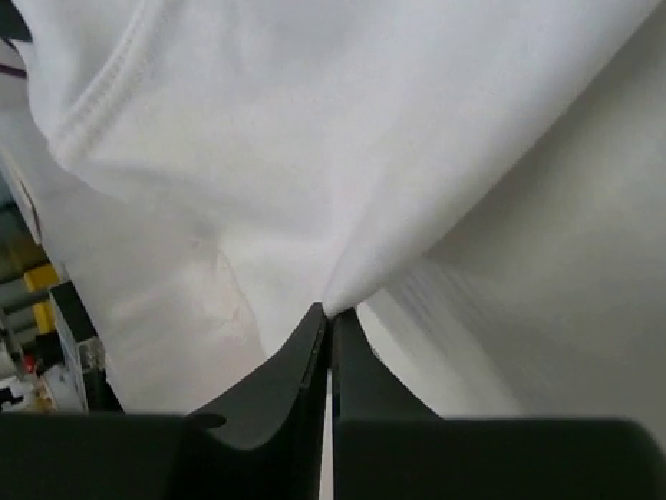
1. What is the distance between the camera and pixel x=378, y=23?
5.9 in.
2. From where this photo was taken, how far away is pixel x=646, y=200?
4.5 in.
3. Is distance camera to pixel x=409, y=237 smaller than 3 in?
No.
